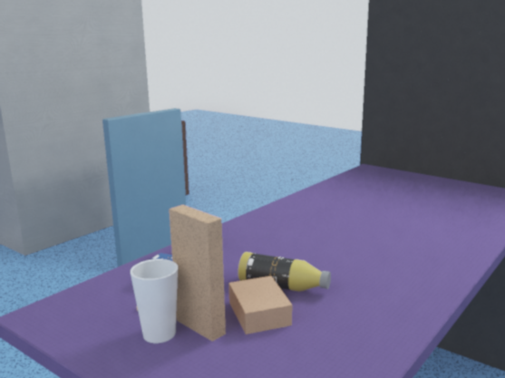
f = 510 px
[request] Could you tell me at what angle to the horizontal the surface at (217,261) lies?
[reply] 90°
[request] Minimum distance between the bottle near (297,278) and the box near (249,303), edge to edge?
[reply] 0.9 cm
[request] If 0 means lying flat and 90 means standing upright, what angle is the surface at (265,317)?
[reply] 90°
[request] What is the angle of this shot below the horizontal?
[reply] 17°
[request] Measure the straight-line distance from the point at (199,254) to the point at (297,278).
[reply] 21.6 cm
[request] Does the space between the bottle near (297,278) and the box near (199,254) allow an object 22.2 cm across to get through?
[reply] no
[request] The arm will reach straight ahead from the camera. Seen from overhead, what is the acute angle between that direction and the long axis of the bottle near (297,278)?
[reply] 67°
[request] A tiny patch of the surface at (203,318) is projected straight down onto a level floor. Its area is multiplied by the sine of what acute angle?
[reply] 0°
